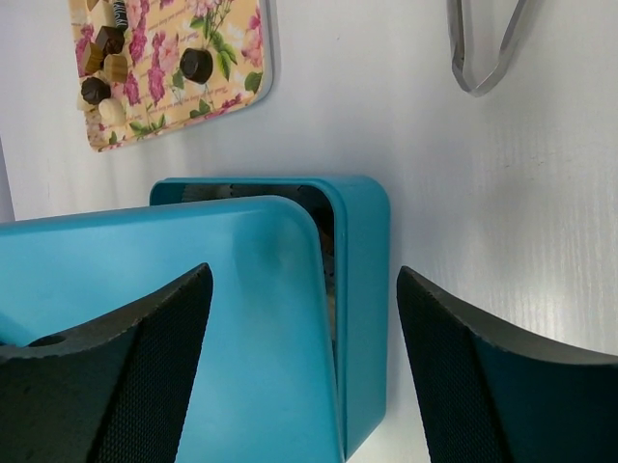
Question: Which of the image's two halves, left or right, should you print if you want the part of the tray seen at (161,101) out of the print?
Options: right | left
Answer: right

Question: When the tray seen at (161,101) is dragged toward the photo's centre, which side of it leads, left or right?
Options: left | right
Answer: right

